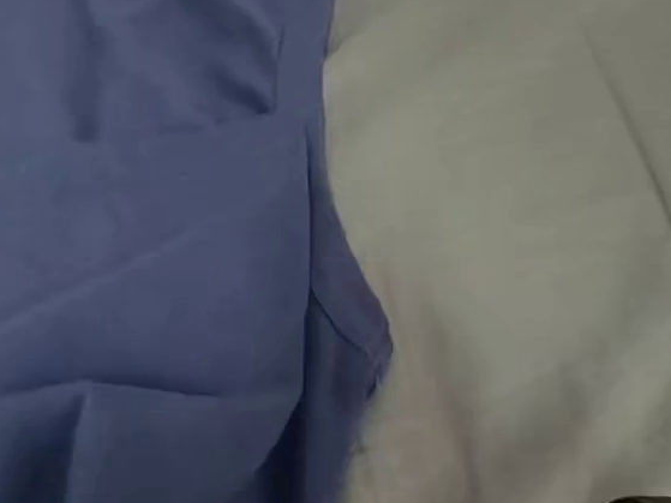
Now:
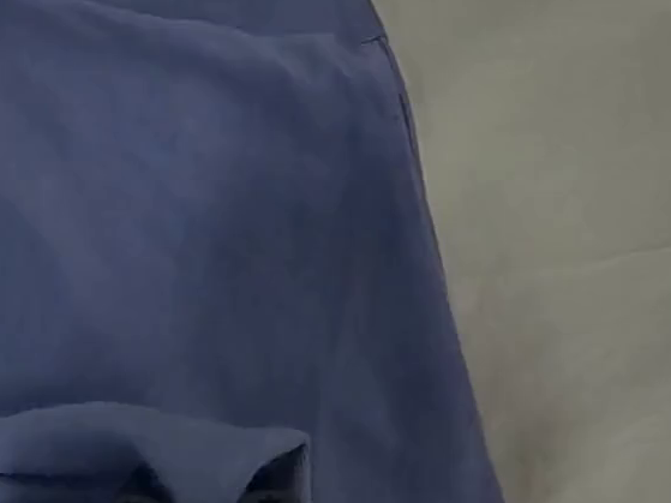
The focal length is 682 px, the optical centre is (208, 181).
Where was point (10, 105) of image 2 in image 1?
out of view
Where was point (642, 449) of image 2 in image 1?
out of view
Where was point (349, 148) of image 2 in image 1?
out of view
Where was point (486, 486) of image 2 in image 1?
out of view
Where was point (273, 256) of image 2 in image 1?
out of view
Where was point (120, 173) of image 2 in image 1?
out of view
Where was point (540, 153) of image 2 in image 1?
out of view
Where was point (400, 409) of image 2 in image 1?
out of view
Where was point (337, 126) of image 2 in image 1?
out of view
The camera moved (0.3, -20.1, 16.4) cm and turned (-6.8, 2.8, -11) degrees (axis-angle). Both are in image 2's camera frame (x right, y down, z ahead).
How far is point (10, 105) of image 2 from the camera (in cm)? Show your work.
Same point in image 1: out of view, so can't triangulate
Depth by eye: about 19.2 cm
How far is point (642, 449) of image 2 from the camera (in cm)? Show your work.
Same point in image 1: out of view, so can't triangulate
Depth by eye: about 14.1 cm
